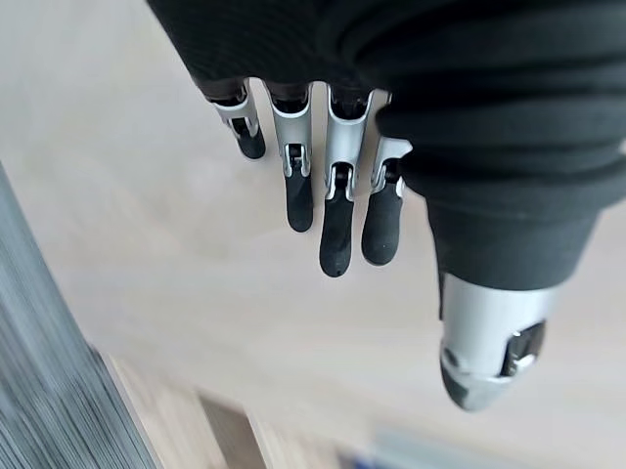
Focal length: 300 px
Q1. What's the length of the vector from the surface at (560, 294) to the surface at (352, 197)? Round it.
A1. 9 centimeters

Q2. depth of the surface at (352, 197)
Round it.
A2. 14 centimeters

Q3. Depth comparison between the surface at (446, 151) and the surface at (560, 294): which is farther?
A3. the surface at (560, 294)

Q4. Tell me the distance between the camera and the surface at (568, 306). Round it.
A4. 12 centimeters

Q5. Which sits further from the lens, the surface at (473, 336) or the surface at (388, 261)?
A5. the surface at (388, 261)

